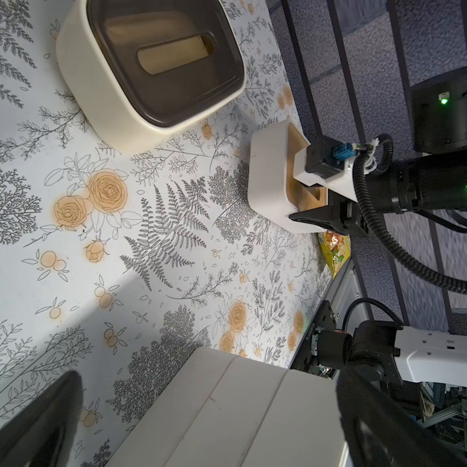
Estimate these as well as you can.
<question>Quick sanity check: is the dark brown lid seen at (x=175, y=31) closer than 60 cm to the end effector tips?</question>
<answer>yes</answer>
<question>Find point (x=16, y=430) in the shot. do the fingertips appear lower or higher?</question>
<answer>higher</answer>
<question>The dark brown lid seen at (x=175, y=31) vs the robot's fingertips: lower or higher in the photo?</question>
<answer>higher</answer>
